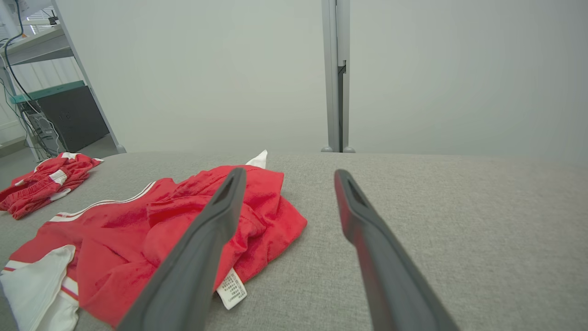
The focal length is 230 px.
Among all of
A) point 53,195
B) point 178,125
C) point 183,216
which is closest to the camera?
point 183,216

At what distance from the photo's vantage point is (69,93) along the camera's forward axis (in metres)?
1.61

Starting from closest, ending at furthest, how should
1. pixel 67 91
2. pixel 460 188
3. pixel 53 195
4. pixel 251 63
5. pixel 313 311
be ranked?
pixel 313 311
pixel 460 188
pixel 53 195
pixel 251 63
pixel 67 91

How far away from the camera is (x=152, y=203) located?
24.7 cm

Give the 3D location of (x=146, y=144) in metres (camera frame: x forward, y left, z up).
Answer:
(0.949, 0.626, 0.080)

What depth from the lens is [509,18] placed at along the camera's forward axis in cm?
45.7

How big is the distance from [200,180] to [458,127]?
65.1 centimetres

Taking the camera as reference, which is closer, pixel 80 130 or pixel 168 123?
pixel 168 123

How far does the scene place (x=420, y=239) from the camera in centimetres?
22.0

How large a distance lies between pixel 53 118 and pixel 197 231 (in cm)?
221.7

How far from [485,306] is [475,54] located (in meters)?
0.57

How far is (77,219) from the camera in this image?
304mm

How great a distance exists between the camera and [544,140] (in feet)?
1.77

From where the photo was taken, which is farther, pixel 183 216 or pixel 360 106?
pixel 360 106

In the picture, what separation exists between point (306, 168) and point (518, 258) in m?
0.27

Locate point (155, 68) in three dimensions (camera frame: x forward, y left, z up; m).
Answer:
(0.761, 0.474, 0.324)

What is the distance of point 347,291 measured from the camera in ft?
0.60

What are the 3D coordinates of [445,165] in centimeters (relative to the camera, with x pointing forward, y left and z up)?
(34.3, -23.6, -0.5)

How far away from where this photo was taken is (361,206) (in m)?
0.08

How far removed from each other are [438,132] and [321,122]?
12.71 inches

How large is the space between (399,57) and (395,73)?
3.8 centimetres

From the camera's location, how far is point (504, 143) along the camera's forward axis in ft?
1.88

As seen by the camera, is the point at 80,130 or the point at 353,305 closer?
the point at 353,305
